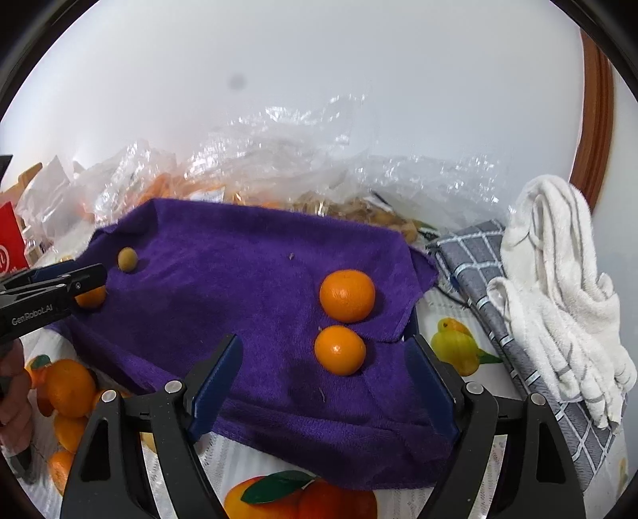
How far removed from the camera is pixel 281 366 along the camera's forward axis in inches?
6.08

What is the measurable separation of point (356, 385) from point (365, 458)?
0.188 ft

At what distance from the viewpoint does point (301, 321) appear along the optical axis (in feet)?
0.609

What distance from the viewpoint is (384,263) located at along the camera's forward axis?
23.6 cm

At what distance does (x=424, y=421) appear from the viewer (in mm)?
123

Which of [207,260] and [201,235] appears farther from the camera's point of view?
[201,235]

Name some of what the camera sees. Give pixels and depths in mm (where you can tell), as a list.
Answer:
- larger orange (347,296): 173 mm
- small orange (340,350): 143 mm
- grey checked cloth (479,260): 225 mm
- white towel (558,288)

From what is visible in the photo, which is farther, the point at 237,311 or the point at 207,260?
the point at 207,260

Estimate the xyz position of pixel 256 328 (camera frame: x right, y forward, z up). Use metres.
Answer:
(-0.050, 0.176, -0.042)

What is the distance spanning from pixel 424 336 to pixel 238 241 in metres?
0.213

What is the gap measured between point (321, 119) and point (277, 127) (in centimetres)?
6.6

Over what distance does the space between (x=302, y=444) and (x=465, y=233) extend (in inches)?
10.69

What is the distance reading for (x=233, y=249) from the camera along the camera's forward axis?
25.0 centimetres

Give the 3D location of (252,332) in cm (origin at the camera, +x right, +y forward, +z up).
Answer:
(-5.3, 17.3, -4.5)

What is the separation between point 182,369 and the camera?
140mm

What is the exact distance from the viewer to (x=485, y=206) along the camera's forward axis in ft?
0.781

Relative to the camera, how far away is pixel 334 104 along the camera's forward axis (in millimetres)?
239

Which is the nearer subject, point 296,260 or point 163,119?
point 296,260
